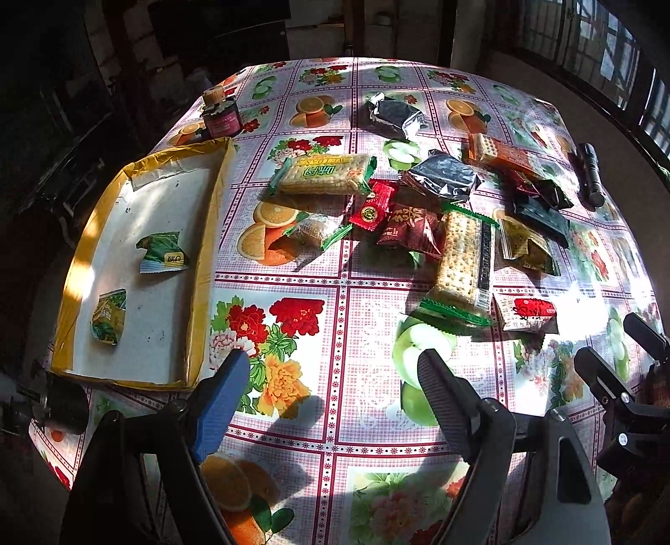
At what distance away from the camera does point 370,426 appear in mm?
147

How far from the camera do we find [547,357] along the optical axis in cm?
15.5

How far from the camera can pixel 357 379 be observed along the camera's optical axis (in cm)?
16.4

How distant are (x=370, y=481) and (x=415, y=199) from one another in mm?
245

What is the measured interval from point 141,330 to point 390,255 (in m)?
0.236

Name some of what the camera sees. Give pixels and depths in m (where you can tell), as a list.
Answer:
- yellow-rimmed cardboard tray [207,234]: 0.195 m
- long cracker pack [462,261]: 0.184 m
- black flashlight [591,176]
- cork lid [213,96]: 0.271 m
- red-and-white packet [528,313]: 0.158 m
- green-ended cracker pack [324,174]: 0.230 m

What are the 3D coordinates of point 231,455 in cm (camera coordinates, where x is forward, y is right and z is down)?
(13.9, -7.1, 12.0)

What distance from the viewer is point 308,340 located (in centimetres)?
18.0

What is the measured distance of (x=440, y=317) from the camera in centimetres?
18.2

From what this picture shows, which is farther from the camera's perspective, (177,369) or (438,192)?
(438,192)

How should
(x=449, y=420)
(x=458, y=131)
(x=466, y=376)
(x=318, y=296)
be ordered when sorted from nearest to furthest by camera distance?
(x=449, y=420) → (x=466, y=376) → (x=318, y=296) → (x=458, y=131)

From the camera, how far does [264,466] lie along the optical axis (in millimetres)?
135

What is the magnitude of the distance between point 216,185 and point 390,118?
24.7cm

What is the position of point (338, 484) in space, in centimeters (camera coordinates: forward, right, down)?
(12.8, 0.3, 12.9)

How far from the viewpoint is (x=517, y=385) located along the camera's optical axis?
0.487ft

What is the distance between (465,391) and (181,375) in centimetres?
19.1

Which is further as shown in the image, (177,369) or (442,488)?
(177,369)

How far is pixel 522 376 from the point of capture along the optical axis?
151 mm
